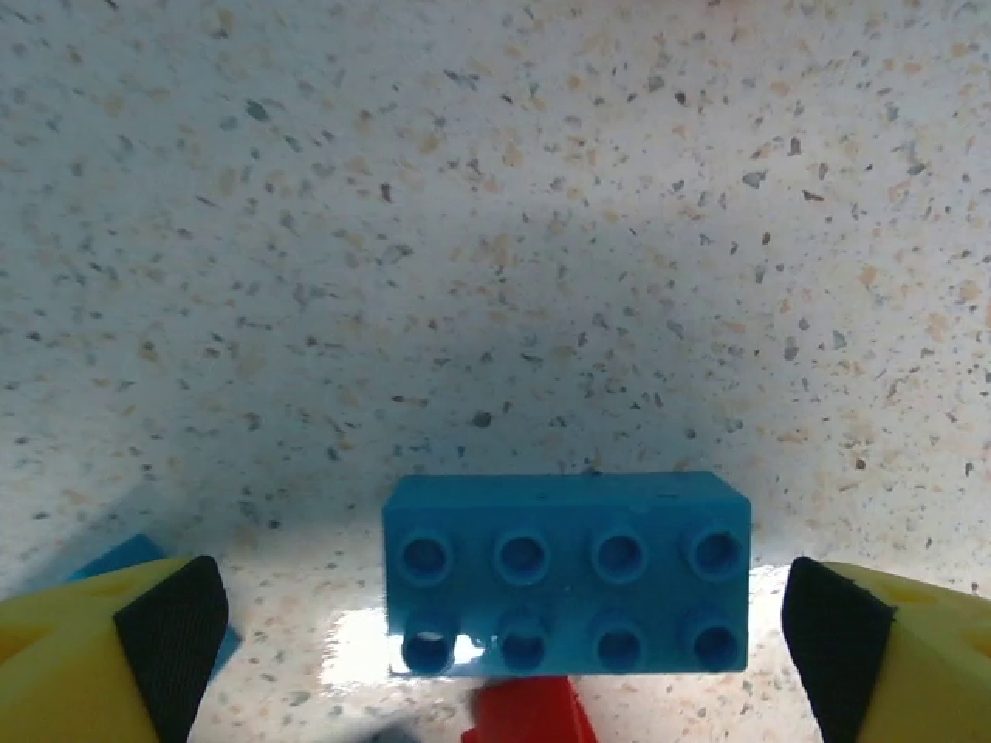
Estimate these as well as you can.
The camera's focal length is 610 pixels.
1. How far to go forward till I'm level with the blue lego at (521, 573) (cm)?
0.6 cm
